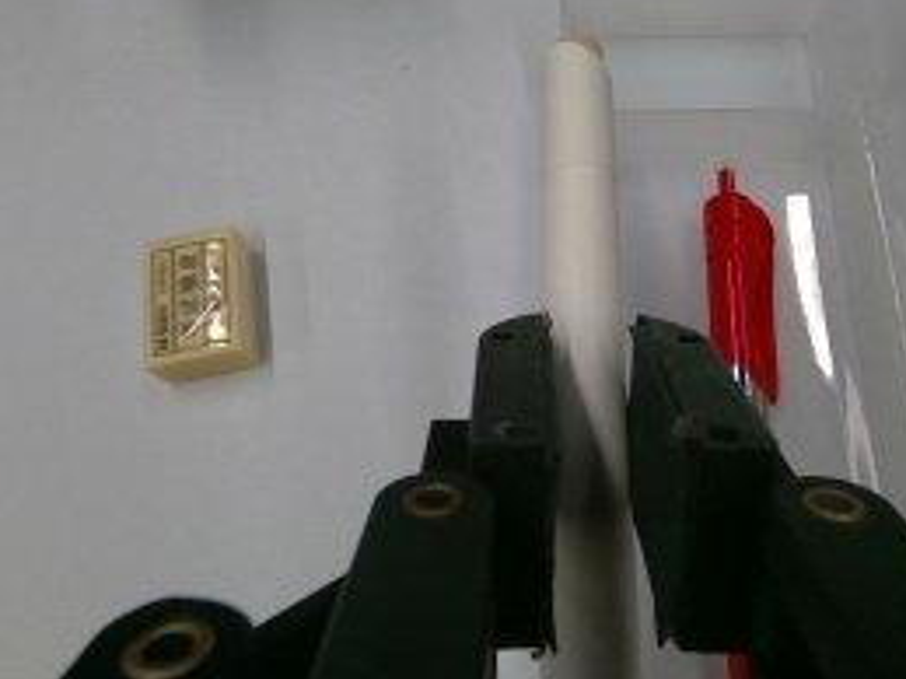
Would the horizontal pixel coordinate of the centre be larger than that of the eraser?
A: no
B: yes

B

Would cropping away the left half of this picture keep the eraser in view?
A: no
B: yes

A

